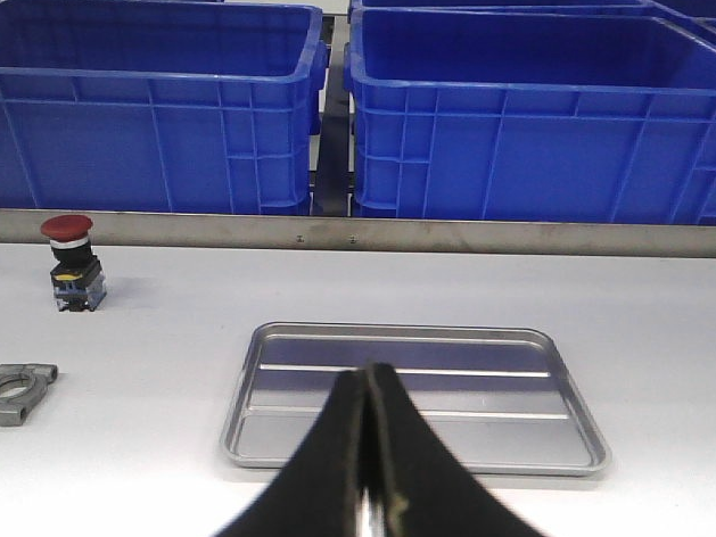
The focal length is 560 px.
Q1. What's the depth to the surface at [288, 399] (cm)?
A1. 38.9cm

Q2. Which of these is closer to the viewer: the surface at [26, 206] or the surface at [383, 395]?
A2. The surface at [383, 395]

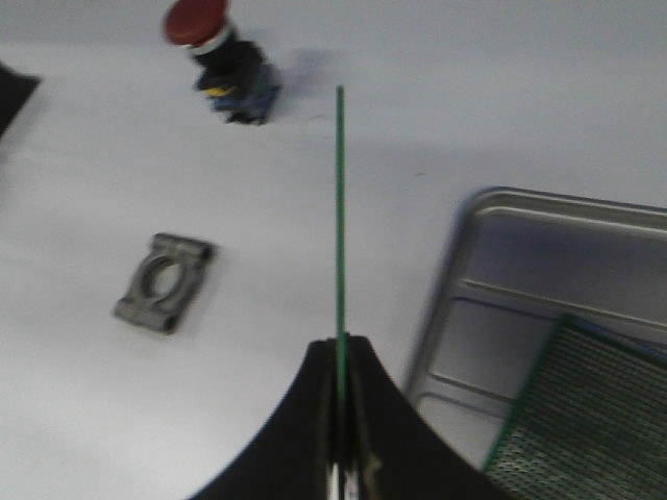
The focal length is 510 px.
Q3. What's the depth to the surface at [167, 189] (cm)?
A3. 33.5cm

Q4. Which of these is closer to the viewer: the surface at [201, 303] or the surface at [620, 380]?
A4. The surface at [620, 380]

